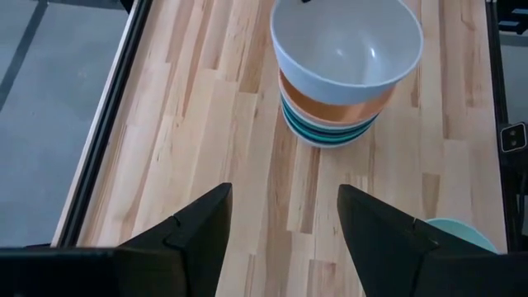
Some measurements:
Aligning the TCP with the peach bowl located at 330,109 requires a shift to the right.
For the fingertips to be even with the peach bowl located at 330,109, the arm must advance 8.1 inches.
